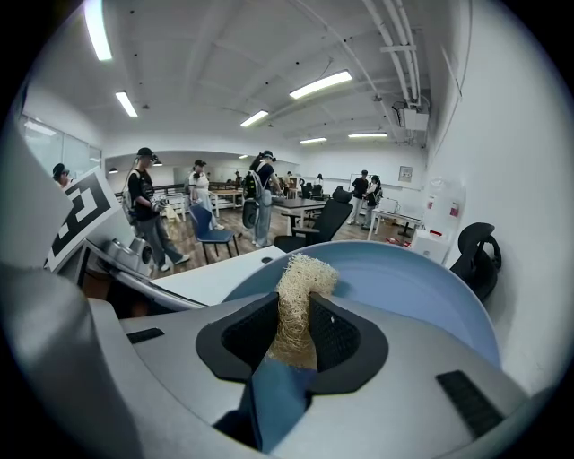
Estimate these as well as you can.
Judging by depth only, is the sponge at [295, 301] nearer to the viewer than the point at [230, 231]?
1) No 2) Yes
2
Estimate depth: the point at [180, 178].
1) 3.72 m 2) 2.31 m
1
Can you tell me whether the point at [396, 182] or the point at [383, 130] is closer to the camera?
1) the point at [396, 182] 2) the point at [383, 130]
2
